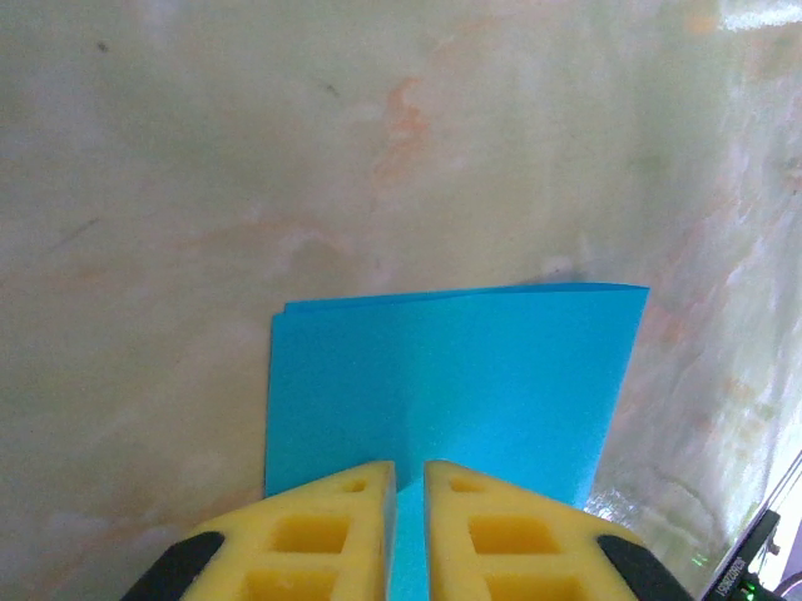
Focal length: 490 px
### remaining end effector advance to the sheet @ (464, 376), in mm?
about 8 mm

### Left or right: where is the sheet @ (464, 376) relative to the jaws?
right

